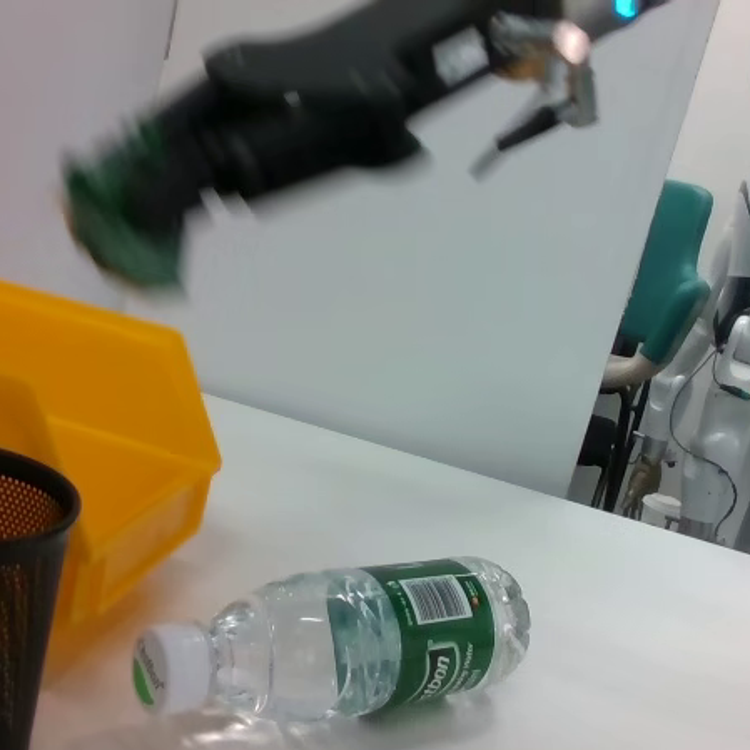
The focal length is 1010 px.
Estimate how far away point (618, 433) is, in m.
2.186
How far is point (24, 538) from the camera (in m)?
0.289
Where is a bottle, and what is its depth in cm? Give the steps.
Position in the image: (359, 642)
Edge pixels: (323, 572), (338, 713)
Span in the image = √((338 − 323)² + (713 − 572)²) = 142 px
Real span ≈ 5.7 cm
Distance from the camera = focal length × real span / span in the image = 1010 × 5.7 / 142 = 40.5 cm
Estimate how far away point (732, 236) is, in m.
1.920
